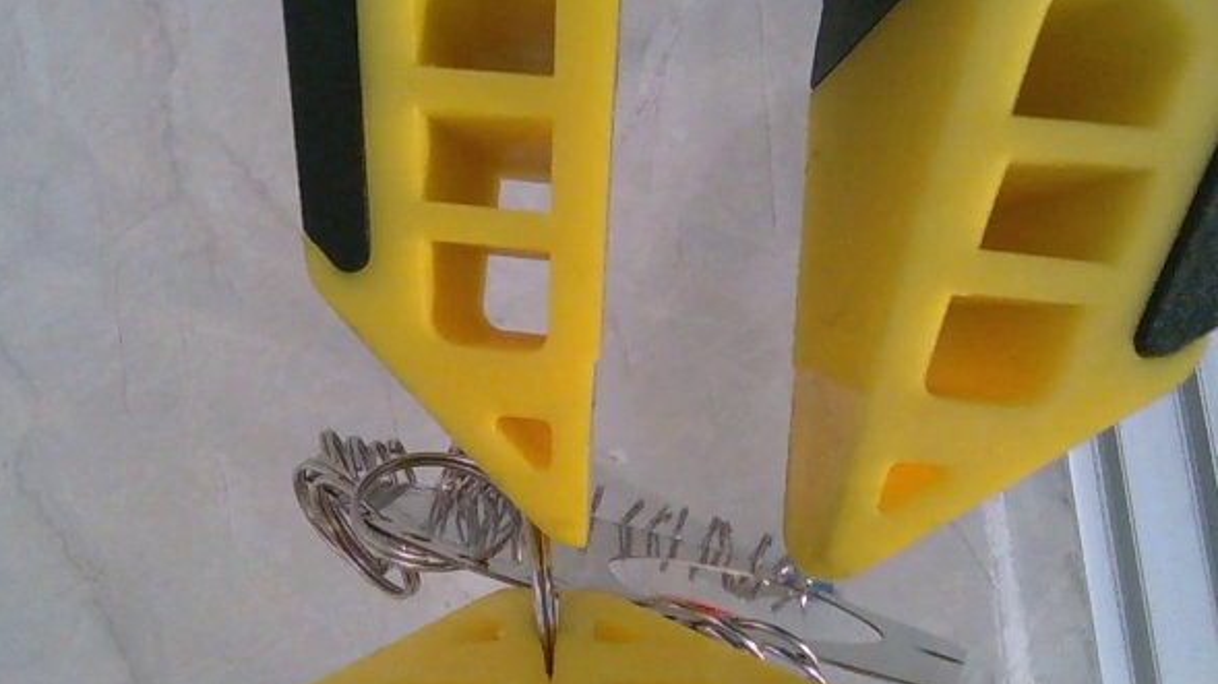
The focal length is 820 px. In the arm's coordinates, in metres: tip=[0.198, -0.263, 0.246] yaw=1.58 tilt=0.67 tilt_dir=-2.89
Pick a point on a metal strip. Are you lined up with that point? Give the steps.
Metal strip: at (722, 558)
Going straight down, the gripper lands at: (657, 531)
Gap right in the picture ~ 0.024 m
Gap up in the picture ~ -0.010 m
Picture right, in the arm's axes = (cos(yaw), sin(yaw)) = (cos(1.58), sin(1.58)) = (-0.009, 1.000)
Picture up, in the arm's axes = (-sin(yaw), cos(yaw)) = (-1.000, -0.009)
Move = gap right * picture right + gap up * picture up = 0.024 * (-0.009, 1.000) + (-0.010) * (-1.000, -0.009) = (0.010, 0.024) m
Goal = tip + move = (0.198, -0.263) + (0.010, 0.024) = (0.208, -0.239) m
Length of the move = sqrt(0.010**2 + 0.024**2) = 0.026 m
Lined up (within 0.02 m)? 0.026 >= 0.02, so no
